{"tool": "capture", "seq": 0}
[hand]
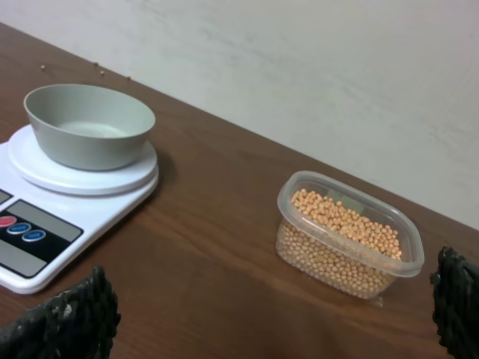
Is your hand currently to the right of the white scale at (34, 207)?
yes
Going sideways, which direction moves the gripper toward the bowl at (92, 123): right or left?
left
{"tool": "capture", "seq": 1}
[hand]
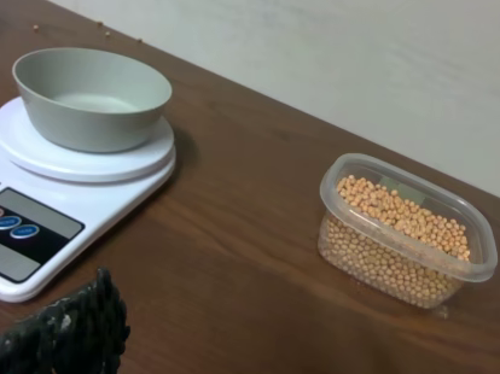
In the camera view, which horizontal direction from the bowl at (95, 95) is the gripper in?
right
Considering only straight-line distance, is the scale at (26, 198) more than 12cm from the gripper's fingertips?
yes
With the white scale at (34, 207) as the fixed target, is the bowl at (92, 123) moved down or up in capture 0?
down
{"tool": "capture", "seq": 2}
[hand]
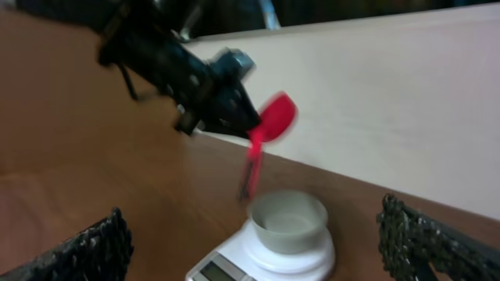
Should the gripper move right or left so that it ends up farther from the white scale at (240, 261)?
right
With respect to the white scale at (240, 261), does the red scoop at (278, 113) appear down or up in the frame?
up
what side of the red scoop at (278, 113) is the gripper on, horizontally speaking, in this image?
left
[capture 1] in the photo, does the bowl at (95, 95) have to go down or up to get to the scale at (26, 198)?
down
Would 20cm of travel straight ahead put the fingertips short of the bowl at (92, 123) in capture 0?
yes
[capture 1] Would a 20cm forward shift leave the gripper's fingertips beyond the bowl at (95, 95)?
no
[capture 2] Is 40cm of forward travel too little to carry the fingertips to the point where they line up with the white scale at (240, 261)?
no
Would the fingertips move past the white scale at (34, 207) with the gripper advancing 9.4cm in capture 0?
no
